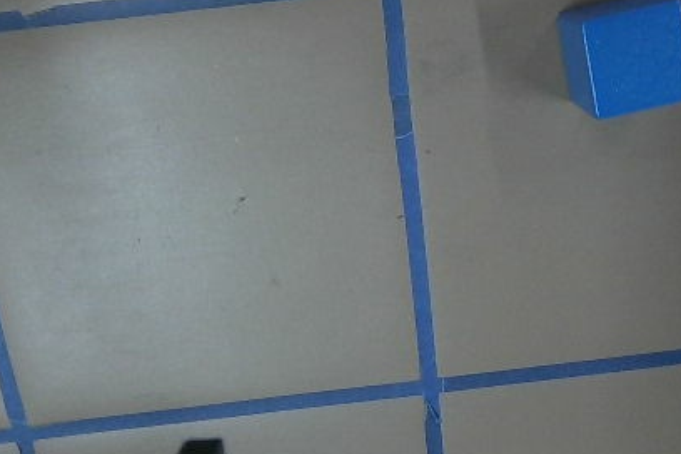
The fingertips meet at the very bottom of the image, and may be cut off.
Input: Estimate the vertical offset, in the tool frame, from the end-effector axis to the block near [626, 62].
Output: up 86 mm
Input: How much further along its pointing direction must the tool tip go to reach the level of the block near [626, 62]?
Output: 220 mm
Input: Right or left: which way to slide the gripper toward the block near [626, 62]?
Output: right
